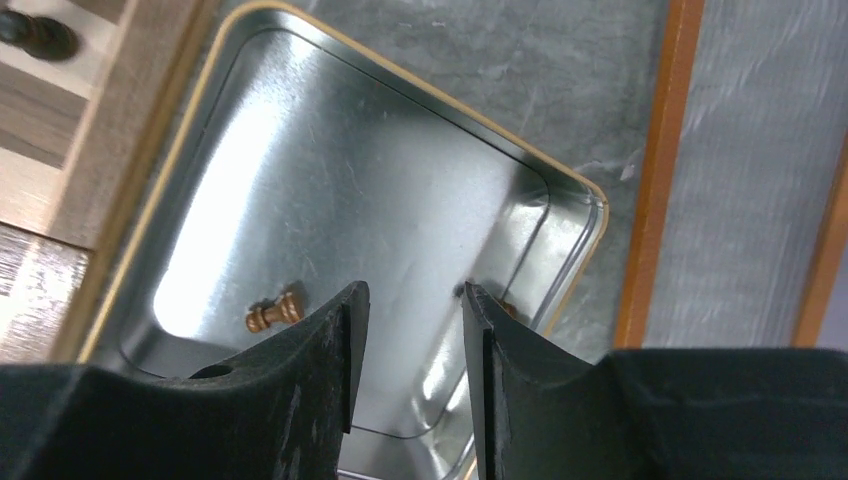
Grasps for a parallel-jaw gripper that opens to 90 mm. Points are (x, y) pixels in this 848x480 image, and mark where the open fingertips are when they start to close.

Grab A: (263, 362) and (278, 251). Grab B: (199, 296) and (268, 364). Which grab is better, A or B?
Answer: A

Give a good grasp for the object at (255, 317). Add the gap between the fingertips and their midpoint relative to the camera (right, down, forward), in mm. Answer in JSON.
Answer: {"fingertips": [[255, 282], [290, 333]], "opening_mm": 33, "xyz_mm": [-82, 36, 223]}

